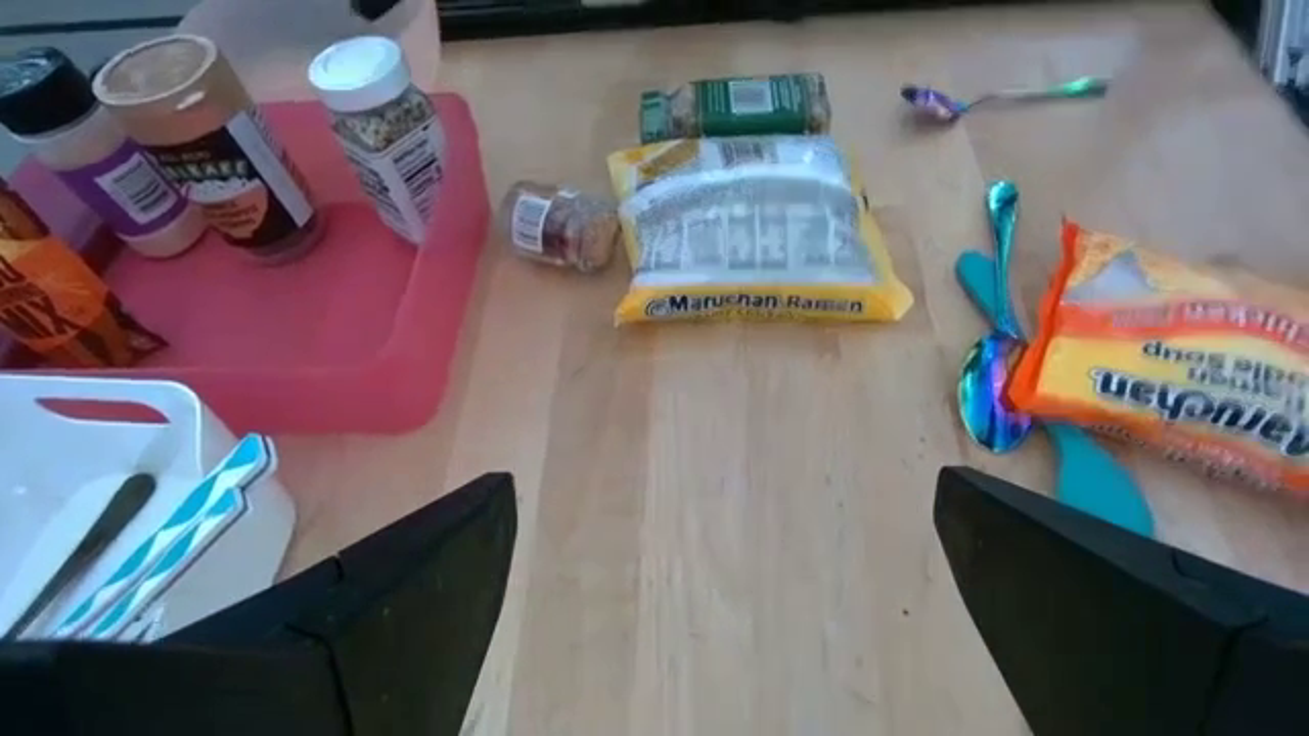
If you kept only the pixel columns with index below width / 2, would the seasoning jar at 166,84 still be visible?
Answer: yes
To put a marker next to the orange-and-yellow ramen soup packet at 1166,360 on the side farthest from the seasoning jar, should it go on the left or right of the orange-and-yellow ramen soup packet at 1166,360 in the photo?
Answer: right
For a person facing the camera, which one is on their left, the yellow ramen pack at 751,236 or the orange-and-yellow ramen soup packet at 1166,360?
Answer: the orange-and-yellow ramen soup packet
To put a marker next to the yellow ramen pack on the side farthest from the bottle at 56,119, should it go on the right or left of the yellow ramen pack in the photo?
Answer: right
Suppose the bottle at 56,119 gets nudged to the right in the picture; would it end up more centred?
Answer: yes
